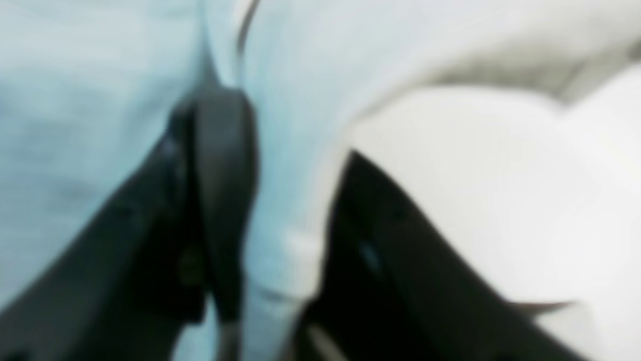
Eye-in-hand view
depth difference (the point at (606, 72) farther than the point at (67, 63)): 65 mm.
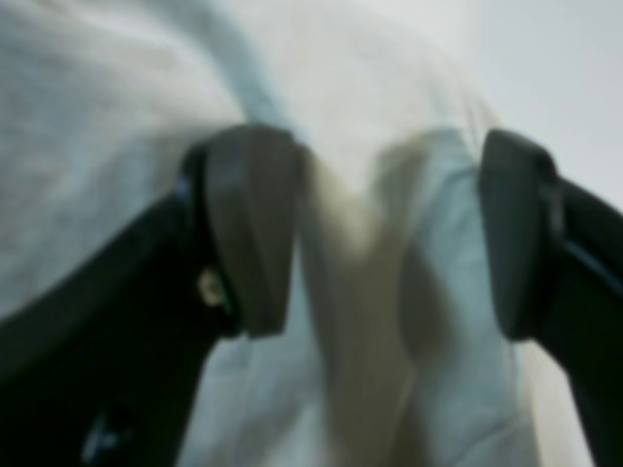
depth difference (the point at (376, 461) farther than the point at (573, 274)): 42 mm.
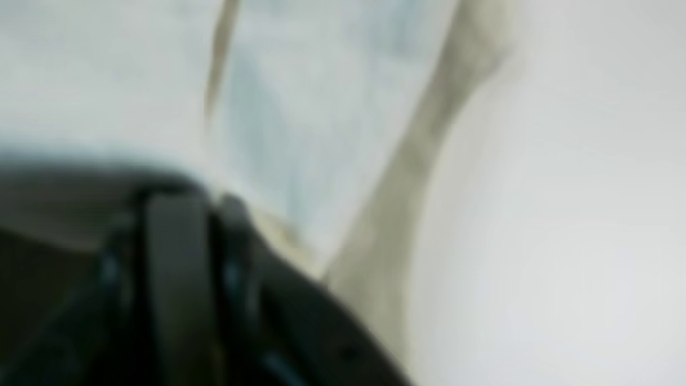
depth difference (the point at (405, 311) farther than the point at (338, 350)): 98 mm.
